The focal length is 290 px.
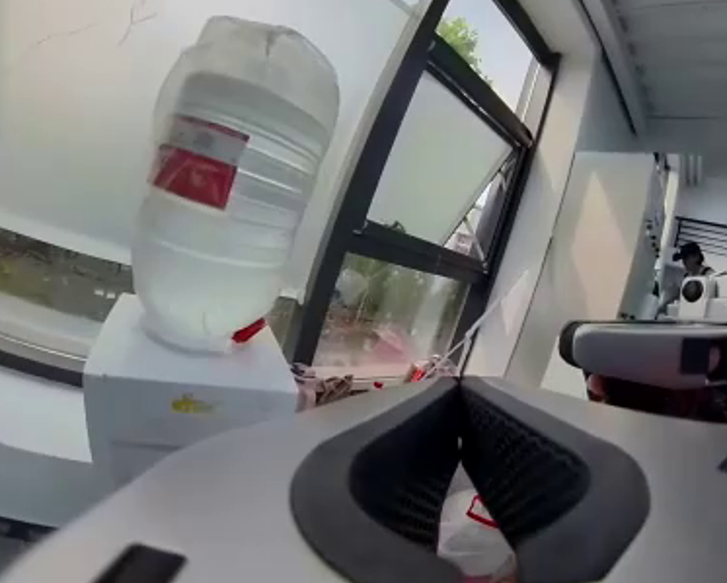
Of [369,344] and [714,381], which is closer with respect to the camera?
[714,381]

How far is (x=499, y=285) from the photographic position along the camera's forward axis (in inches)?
57.18

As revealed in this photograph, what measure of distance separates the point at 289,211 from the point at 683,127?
3.077m

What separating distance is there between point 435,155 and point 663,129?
2.336 m

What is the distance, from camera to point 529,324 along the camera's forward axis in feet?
4.228

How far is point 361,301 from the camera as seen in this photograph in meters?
1.350

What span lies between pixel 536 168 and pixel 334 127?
1.363 meters

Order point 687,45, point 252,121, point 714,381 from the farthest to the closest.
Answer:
point 687,45, point 252,121, point 714,381

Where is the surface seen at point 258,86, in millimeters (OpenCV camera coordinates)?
(-148, -246, 326)

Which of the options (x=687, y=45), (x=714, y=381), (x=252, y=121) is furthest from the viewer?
(x=687, y=45)

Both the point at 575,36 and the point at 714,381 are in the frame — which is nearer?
the point at 714,381

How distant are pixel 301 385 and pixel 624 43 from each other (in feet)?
8.437

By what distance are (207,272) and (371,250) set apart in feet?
2.506

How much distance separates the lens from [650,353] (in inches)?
3.91

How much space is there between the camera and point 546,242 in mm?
1239

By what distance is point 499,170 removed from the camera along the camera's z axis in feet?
4.686

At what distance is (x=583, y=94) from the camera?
3.548ft

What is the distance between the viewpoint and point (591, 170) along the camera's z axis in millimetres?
1055

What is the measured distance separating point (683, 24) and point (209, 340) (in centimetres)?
254.5

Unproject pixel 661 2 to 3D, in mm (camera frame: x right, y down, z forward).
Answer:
(1538, -1604, 572)

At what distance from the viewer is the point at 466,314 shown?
159.7cm

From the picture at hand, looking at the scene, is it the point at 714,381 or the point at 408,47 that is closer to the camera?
the point at 714,381

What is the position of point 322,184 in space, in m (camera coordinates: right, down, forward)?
(-0.154, -0.365, 1.008)
